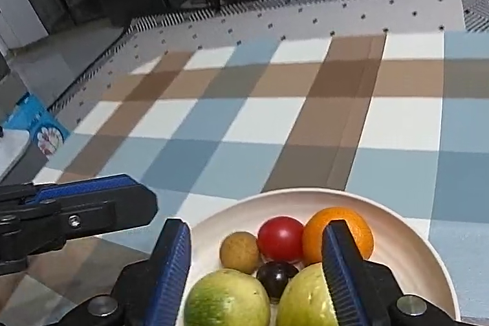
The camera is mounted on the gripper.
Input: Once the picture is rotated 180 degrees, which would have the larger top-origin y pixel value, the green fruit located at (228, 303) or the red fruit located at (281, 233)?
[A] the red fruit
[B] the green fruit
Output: [A] the red fruit
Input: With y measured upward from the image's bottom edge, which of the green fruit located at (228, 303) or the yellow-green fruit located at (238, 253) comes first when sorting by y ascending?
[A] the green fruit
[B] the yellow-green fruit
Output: [A] the green fruit
